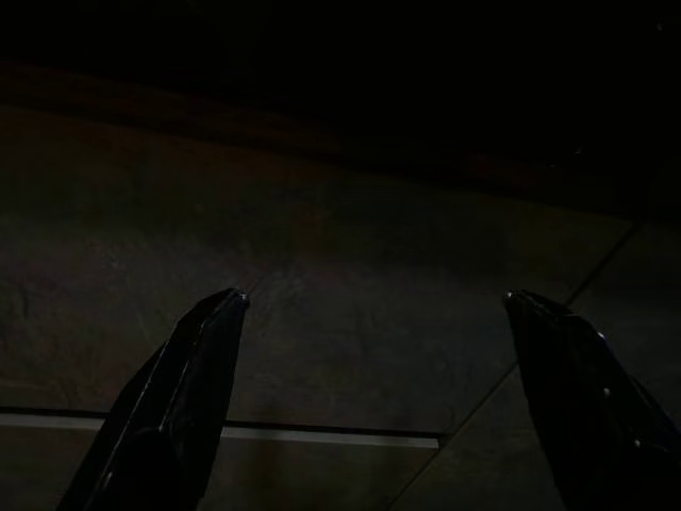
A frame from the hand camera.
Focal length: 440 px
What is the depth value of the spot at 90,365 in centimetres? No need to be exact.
approx. 21 cm
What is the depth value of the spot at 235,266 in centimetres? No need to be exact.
approx. 18 cm
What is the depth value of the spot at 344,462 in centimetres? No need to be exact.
approx. 30 cm
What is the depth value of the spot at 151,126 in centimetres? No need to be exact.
approx. 14 cm
